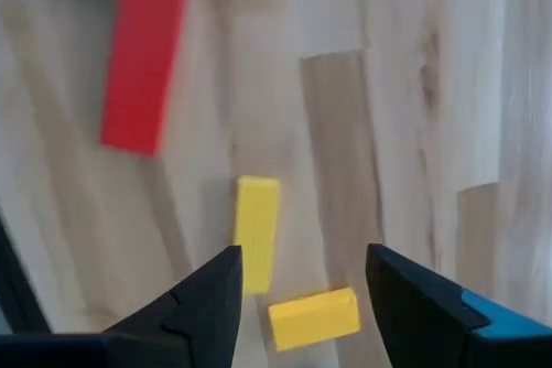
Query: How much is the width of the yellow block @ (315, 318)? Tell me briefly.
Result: It measures about 3.2 cm.
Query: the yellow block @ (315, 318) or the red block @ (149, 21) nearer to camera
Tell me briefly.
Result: Closer: the red block
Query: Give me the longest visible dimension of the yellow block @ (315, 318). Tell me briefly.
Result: Somewhere around 6.0 cm.
